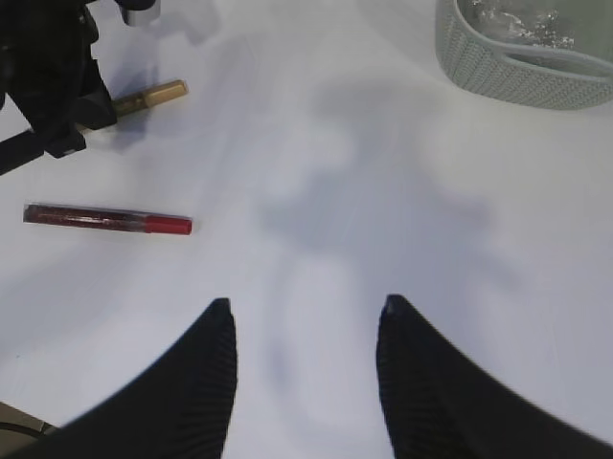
- For pixel (x=263, y=193) and pixel (x=224, y=384), which is farther from the camera?
= pixel (x=263, y=193)
- distance camera pixel (x=310, y=109)
Give it in inches. A rough figure will do.
= 15
- depth from camera for pixel (x=347, y=387)
Give it in inches. A rough figure will do.
= 13
- Between pixel (x=347, y=387) and the crumpled plastic sheet at (x=523, y=25), what's the distance (inches)? A rough figure will do.
= 12
